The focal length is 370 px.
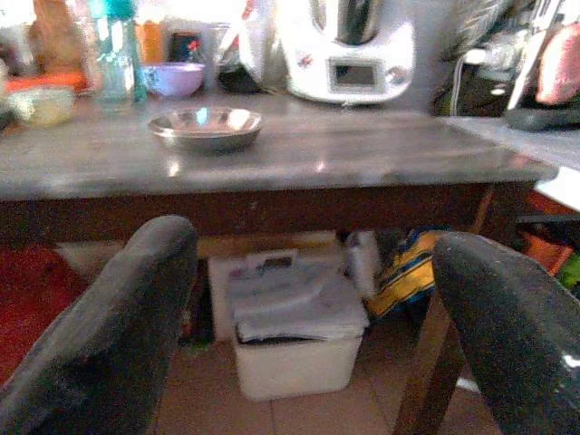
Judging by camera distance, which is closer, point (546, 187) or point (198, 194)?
point (198, 194)

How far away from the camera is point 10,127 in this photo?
1.719 feet

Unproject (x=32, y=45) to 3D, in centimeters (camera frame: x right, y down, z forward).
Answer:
(-56.9, -37.5, 79.8)

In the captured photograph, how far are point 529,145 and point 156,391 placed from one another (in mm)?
697

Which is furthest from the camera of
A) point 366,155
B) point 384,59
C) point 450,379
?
point 384,59

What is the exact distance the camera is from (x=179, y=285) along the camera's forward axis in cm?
8.7

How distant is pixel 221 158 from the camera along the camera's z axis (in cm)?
44.5

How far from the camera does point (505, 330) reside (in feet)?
0.237

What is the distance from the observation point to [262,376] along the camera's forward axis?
0.924m

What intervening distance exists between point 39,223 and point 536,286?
1.488 ft

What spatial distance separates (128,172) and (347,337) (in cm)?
67.3

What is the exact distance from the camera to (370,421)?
904mm

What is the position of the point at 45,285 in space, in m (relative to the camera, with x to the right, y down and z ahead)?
(-0.420, 0.116, 0.620)

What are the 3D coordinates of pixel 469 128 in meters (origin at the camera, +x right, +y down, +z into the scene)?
(0.334, -0.167, 0.686)

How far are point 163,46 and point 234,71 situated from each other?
0.176 metres

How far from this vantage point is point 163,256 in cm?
7.7

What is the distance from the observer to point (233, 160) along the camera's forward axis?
0.438 metres

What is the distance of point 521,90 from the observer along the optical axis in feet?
2.499

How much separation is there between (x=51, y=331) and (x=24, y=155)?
466 mm

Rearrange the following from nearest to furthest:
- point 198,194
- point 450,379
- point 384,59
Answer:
point 198,194
point 450,379
point 384,59

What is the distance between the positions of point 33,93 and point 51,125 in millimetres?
49

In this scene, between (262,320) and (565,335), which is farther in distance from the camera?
(262,320)
